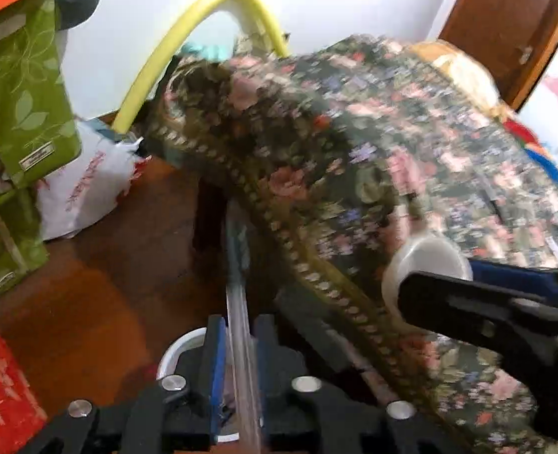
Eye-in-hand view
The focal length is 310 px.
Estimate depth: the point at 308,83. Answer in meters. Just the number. 0.413
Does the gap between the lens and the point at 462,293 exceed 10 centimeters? no
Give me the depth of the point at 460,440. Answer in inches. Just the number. 11.7
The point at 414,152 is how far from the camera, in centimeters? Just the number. 35.4
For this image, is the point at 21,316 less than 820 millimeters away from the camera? yes
